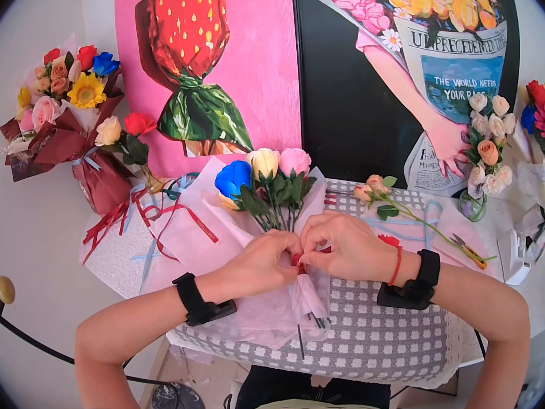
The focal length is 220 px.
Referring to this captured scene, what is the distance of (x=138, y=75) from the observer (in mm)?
358

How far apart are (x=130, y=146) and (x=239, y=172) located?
0.961 ft

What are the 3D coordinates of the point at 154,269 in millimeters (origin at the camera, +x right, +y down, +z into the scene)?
(-209, 115, 329)

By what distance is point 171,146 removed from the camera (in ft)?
1.544

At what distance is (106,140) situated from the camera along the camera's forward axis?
1.091ft

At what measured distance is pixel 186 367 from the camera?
2.643 feet

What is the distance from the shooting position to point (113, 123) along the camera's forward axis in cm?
33.3

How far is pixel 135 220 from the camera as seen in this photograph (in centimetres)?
42.8

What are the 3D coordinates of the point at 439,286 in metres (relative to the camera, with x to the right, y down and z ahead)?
(0.164, 0.081, 0.152)

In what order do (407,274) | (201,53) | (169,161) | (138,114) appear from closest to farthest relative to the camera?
1. (407,274)
2. (201,53)
3. (138,114)
4. (169,161)

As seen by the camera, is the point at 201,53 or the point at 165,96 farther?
the point at 165,96

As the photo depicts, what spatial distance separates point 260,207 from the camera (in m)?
0.326

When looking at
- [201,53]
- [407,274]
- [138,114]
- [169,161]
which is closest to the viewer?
[407,274]

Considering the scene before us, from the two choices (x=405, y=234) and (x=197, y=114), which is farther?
(x=197, y=114)

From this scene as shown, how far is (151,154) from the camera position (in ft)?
1.673

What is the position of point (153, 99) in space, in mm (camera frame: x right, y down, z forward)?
(-273, -237, 394)

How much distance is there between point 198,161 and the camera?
1.552ft

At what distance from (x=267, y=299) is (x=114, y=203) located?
0.448 m

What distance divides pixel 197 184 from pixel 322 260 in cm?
31.7

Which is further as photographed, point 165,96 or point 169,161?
point 169,161

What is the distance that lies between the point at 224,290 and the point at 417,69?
1.412 ft

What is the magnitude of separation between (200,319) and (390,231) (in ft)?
1.060

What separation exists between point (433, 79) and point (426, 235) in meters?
0.278
